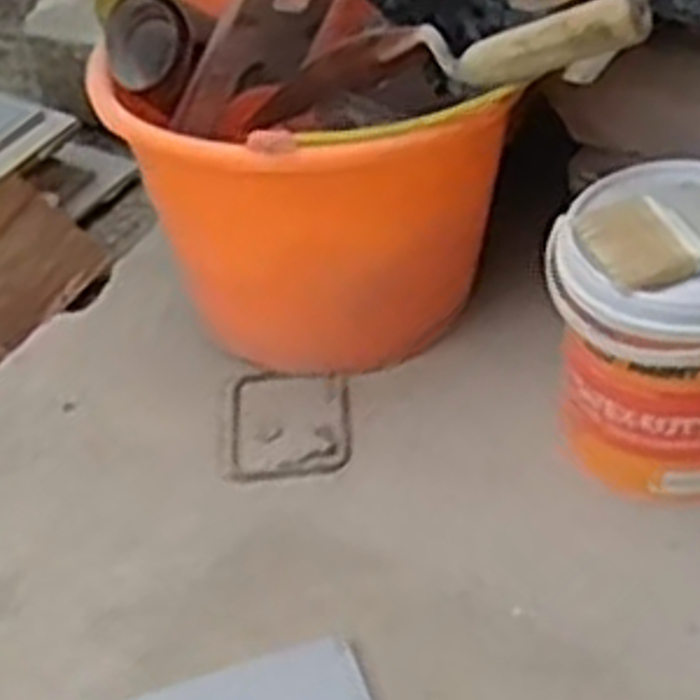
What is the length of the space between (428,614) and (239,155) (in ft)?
0.995

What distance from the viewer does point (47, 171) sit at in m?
1.279

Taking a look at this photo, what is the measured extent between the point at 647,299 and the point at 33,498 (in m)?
0.432

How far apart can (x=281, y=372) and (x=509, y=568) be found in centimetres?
24.7

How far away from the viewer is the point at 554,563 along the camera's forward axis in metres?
0.906

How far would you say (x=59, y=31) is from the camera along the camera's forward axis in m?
1.330

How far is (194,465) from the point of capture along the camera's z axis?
996 mm

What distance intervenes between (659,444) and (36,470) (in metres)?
0.420

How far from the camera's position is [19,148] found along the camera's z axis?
1.208m

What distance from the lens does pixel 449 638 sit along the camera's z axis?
86.8 centimetres

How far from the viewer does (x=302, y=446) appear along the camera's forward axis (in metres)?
1.001

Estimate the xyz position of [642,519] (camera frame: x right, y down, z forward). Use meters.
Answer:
(0.188, 0.109, 0.927)

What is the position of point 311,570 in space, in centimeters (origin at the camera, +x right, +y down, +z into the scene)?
(-2.3, 13.6, 91.1)

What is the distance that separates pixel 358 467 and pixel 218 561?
11.4 cm

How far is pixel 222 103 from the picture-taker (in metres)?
1.107

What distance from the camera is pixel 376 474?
38.13 inches

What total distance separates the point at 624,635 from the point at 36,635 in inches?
13.87

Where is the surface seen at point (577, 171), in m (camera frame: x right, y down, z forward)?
(0.176, -0.138, 1.106)
